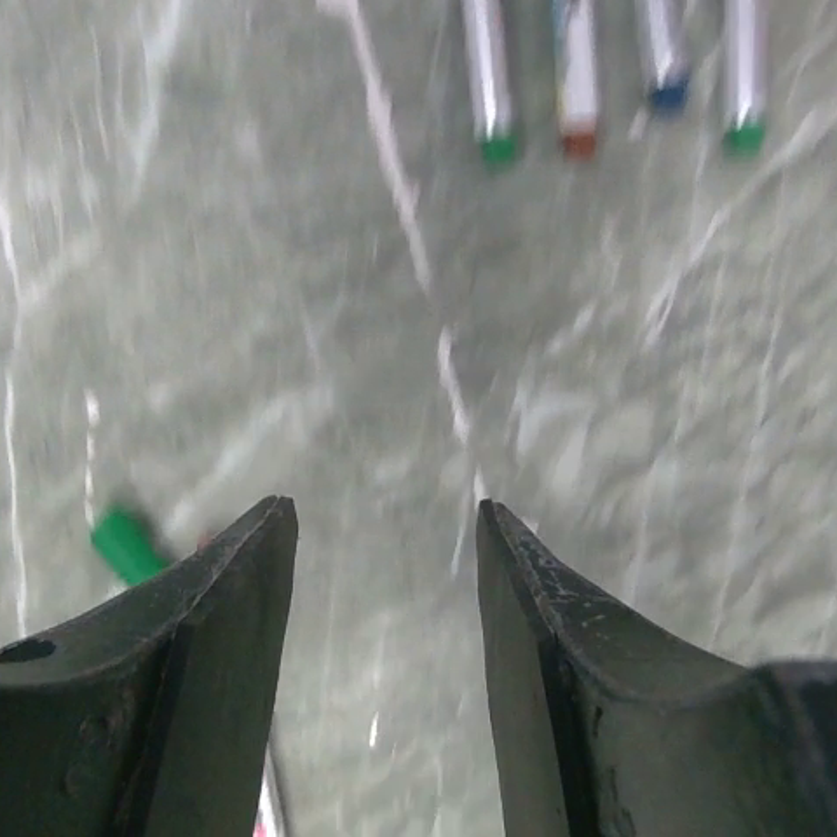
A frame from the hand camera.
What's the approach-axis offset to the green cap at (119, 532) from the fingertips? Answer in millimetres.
26 mm.

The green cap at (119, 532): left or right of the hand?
Left.

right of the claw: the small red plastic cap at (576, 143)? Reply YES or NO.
YES.

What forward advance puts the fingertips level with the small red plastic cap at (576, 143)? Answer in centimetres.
10.9 cm.

